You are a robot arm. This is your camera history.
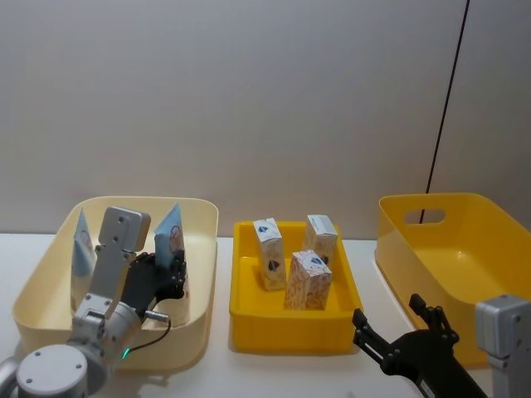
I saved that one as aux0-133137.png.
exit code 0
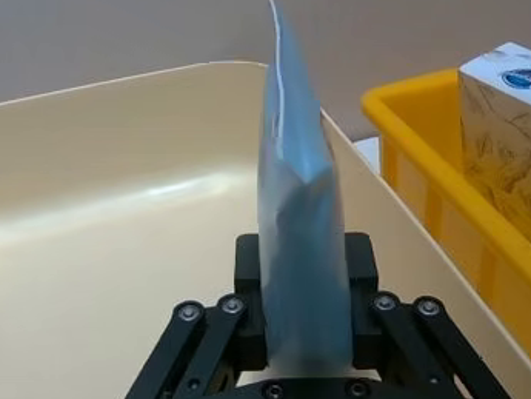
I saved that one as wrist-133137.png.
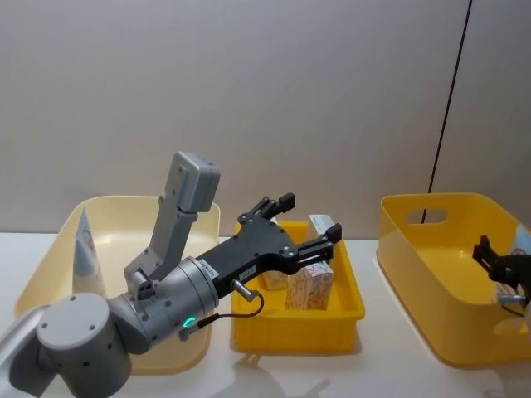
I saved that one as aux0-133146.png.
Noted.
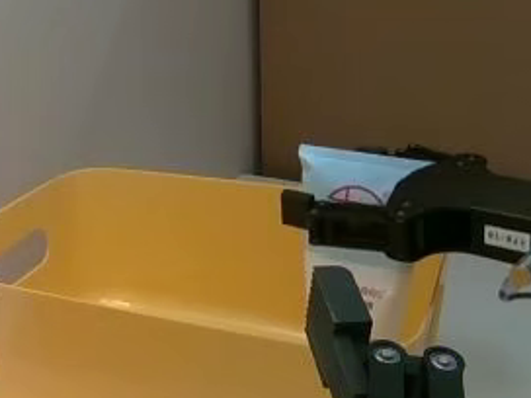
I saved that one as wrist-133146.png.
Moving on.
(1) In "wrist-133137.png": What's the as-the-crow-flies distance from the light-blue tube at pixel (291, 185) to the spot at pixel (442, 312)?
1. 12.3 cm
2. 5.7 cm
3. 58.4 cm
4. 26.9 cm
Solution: 2
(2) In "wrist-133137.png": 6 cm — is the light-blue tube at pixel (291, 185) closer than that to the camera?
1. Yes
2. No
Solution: 2
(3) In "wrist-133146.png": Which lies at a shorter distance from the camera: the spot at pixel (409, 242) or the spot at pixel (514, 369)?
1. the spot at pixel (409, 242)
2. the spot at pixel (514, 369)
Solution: 1
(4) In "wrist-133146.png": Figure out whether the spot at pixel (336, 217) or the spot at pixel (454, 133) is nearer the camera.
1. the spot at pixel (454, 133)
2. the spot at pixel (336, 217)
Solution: 2
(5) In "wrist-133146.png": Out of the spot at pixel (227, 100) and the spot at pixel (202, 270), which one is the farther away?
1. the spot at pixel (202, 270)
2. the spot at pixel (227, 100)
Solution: 2
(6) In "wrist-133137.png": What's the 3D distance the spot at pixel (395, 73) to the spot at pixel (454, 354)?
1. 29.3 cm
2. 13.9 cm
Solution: 1
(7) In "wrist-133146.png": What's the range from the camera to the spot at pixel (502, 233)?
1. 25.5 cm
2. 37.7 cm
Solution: 2
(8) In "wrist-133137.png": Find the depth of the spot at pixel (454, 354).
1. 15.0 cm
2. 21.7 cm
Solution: 1
